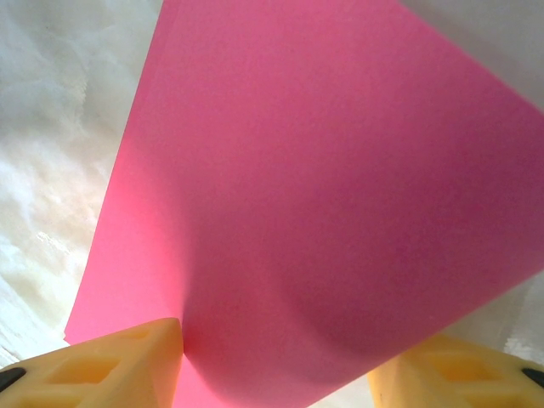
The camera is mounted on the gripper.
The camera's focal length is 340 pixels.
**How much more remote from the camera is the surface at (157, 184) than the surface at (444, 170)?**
Estimated 3.2 centimetres.

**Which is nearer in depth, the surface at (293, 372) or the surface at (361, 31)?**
That's the surface at (361, 31).

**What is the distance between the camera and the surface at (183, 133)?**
Looks like 8.3 centimetres.

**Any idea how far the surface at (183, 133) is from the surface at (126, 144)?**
I'd say 2.3 centimetres.

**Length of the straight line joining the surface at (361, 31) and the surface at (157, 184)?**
The distance is about 6.4 centimetres.

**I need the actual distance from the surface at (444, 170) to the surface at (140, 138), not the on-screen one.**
Around 7.5 centimetres, point to point.

